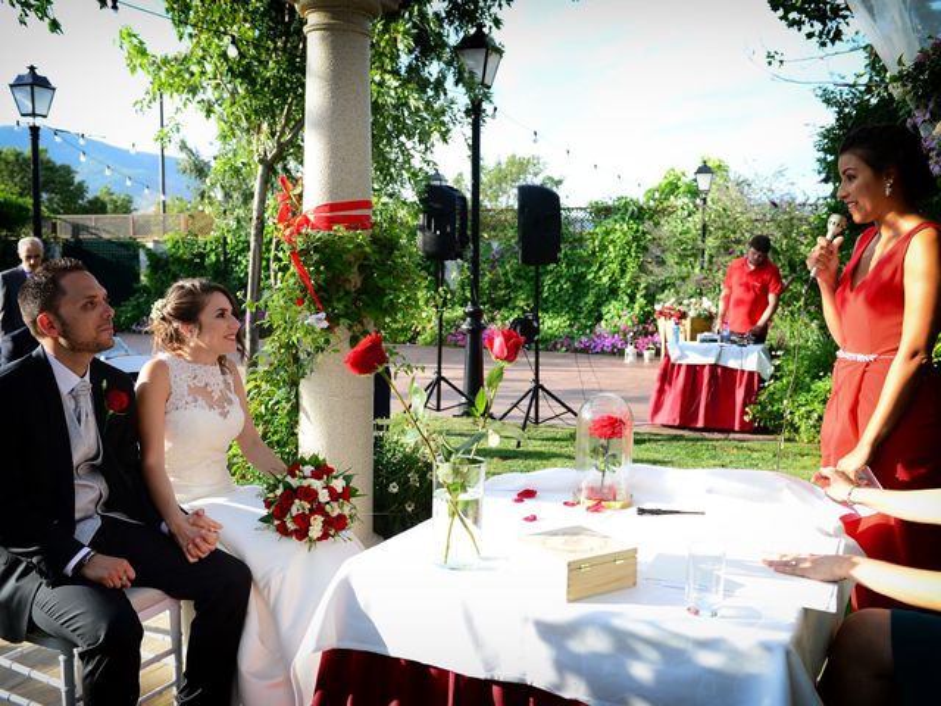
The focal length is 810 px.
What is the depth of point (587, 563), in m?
1.773
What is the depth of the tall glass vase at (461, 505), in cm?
194.5
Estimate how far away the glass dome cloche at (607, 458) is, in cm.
240.4
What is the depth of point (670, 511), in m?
2.317
